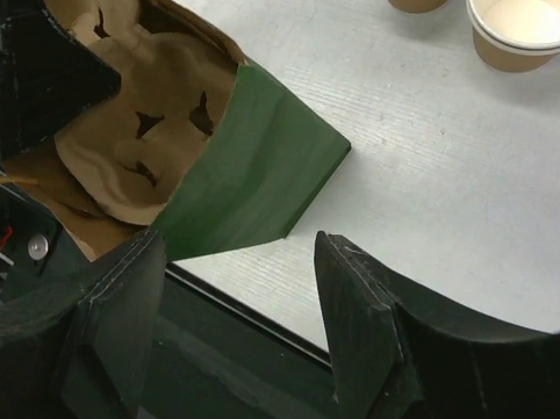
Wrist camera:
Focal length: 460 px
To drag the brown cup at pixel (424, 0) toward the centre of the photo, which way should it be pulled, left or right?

Left

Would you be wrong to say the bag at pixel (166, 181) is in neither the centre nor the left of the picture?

Yes

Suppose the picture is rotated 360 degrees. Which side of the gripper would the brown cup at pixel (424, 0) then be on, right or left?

Right

